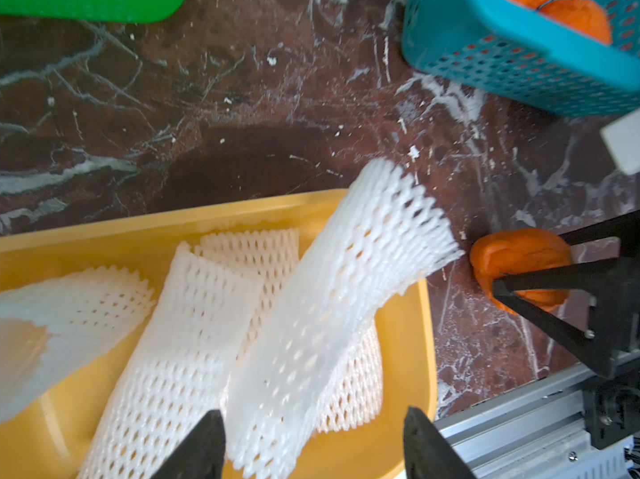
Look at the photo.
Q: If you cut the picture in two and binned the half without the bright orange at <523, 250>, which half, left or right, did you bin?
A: Left
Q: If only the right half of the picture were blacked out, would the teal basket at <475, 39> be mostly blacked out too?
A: Yes
